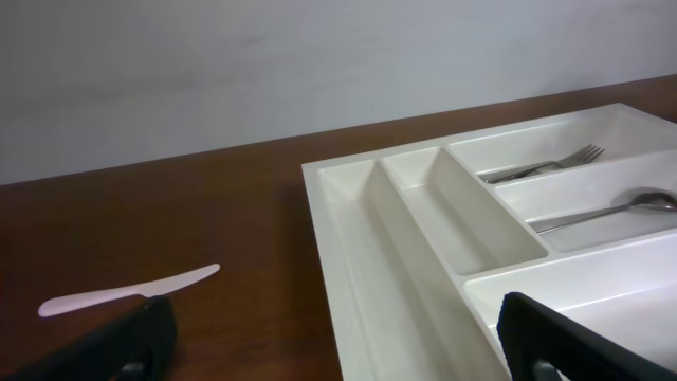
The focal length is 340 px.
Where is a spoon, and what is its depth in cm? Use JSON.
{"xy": [659, 201], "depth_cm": 34.6}
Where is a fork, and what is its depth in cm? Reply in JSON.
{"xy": [586, 153], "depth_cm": 44.9}
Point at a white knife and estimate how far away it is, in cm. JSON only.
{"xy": [61, 305], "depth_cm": 33.7}
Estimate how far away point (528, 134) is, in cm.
43.3
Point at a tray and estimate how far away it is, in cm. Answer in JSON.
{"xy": [431, 247], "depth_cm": 27.7}
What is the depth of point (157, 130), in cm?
59.0
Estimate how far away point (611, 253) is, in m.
0.257
